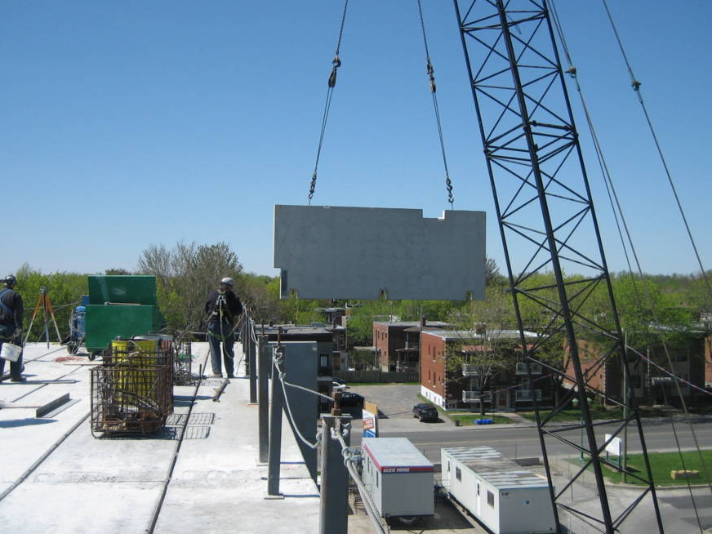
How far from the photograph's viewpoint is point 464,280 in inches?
506

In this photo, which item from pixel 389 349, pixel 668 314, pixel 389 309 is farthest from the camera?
pixel 389 309

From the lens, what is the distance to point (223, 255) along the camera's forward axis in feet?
157

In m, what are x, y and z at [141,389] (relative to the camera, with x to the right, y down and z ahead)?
(-2.57, 1.46, 7.58)

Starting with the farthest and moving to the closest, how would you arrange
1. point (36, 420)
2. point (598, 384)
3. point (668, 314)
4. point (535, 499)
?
1. point (598, 384)
2. point (668, 314)
3. point (535, 499)
4. point (36, 420)

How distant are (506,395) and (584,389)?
3297 centimetres

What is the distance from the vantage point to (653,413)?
45.3 meters

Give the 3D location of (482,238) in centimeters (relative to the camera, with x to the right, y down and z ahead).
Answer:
(254, -58, 1276)

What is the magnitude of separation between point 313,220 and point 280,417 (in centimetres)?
779

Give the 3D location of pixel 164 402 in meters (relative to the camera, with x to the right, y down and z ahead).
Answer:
(-2.28, 1.62, 7.55)

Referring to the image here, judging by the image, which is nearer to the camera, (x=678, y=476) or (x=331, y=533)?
(x=331, y=533)

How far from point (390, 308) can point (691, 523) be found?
4489 cm

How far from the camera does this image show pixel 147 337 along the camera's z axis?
8.92 metres

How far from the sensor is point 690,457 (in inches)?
1248

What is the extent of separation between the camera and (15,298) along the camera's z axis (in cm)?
1016

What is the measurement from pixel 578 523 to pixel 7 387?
29342 millimetres

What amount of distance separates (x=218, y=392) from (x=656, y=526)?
2462 cm

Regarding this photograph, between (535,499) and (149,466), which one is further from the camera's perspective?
(535,499)

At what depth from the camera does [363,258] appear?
12.9 m

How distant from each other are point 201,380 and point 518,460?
2908cm

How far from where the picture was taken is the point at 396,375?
5904 cm

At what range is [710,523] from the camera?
91.8 ft
